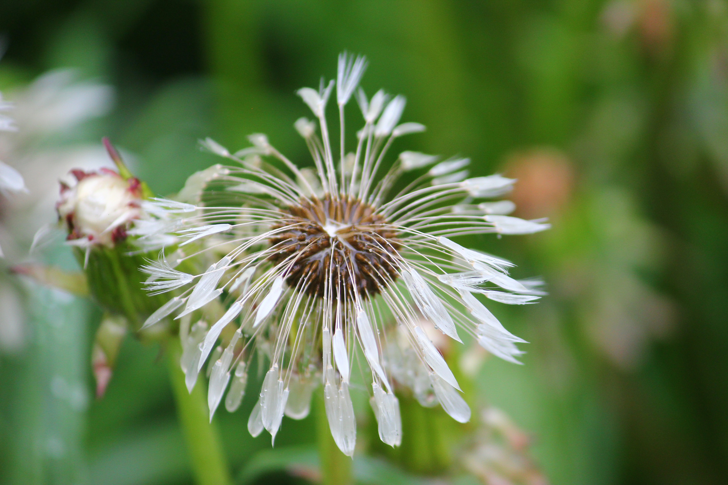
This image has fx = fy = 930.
**How much is the width of the brown seed head center? I need it in m.**
0.011 metres.

**Quick one: depth of the white flower bud at (99, 206)? I need it in m.**
0.079 metres.

**From where this photo was taken, how far away is the brown seed head center? I need it in m.**
0.084 metres.

